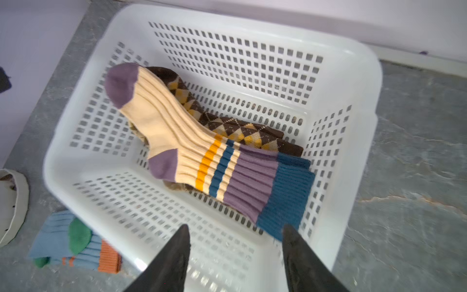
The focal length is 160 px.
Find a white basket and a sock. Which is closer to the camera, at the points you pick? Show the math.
White basket: at (297, 80), depth ≈ 19.8 cm
Sock: at (195, 157), depth ≈ 22.8 cm
Comparison: 19.8 < 22.8
Answer: white basket
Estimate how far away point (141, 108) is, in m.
0.243
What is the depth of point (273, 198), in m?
0.185
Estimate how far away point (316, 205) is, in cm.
14.9
